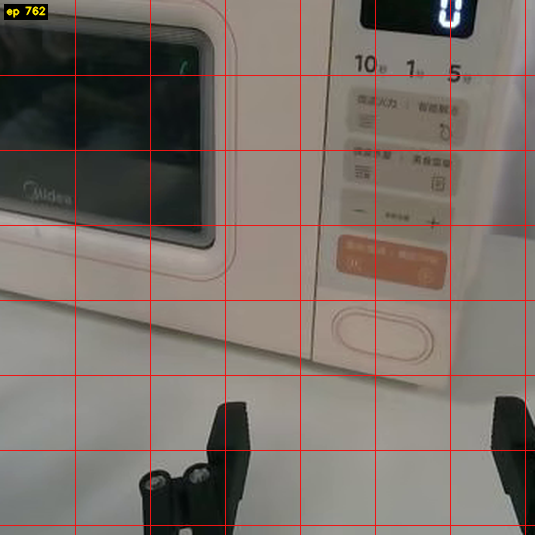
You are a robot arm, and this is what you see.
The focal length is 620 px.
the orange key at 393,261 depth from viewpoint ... 0.327 m.
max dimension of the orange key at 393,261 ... 0.058 m.
